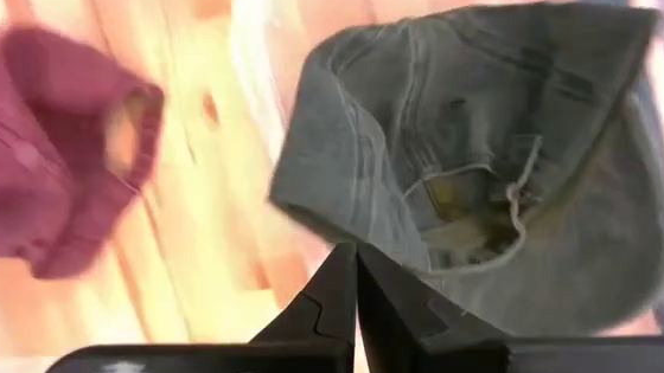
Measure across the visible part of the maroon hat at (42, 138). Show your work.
Physical span ~ 16.8 cm
Opposite edges: (8, 255), (71, 42)
Apparent span = sqrt((71 - 8)**2 + (255 - 42)**2) = 222 px
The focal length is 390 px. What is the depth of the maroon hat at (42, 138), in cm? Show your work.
Depth = focal length * physical span / apparent span = 390 * 16.8 / 222 = 29.5 cm
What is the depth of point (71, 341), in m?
0.358
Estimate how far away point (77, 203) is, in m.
0.289
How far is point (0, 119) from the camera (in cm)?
25.1
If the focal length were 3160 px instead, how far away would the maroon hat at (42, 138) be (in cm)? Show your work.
Depth = focal length * physical span / apparent span = 3160 * 16.8 / 222 = 239.1 cm
